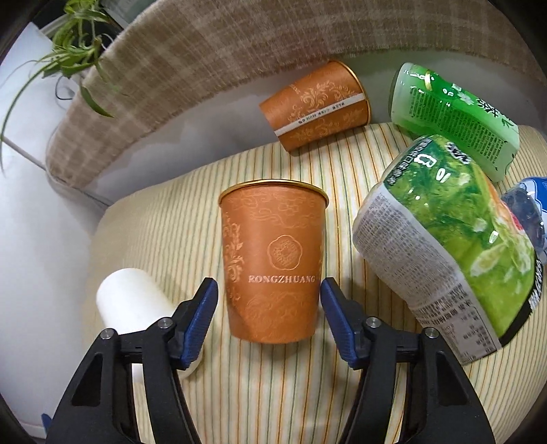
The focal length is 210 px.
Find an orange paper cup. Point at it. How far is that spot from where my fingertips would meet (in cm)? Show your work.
Where the fingertips would meet: pixel (270, 285), depth ~ 12.9 cm
Orange paper cup: pixel (272, 219), depth ~ 9.9 cm
Forward = object depth - fingertip depth = 9.9 - 12.9 = -3.0 cm
Right of the fingertips ~ 0.1 cm
Down from the fingertips ~ -4.0 cm
Straight-line distance = sqrt(forward**2 + right**2 + down**2) = sqrt((-3.0)**2 + 0.1**2 + (-4.0)**2) = 5.0 cm
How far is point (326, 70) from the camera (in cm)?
13.7
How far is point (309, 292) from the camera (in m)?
0.104
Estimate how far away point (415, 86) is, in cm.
10.3
